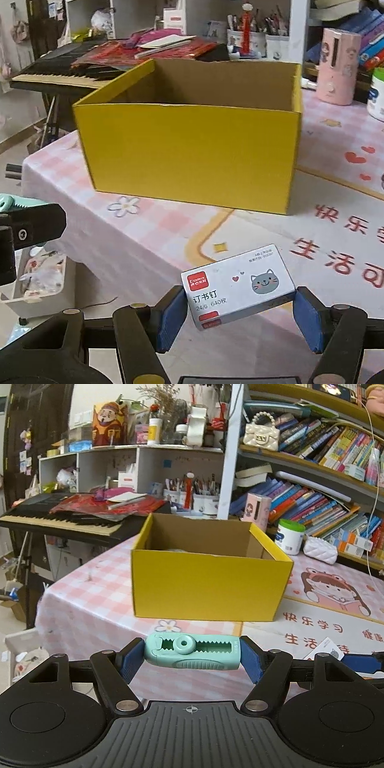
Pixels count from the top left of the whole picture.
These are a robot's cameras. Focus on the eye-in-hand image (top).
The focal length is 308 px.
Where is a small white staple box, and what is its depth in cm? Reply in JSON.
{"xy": [241, 285], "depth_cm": 14.1}
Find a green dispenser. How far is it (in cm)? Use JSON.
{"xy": [3, 202], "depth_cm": 14.6}
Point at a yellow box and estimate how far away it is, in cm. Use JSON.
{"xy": [191, 152], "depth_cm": 29.9}
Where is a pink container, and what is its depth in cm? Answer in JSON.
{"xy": [338, 66], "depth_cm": 55.5}
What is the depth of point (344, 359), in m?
0.064
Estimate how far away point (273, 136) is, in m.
0.273
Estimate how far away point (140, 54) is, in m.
0.704
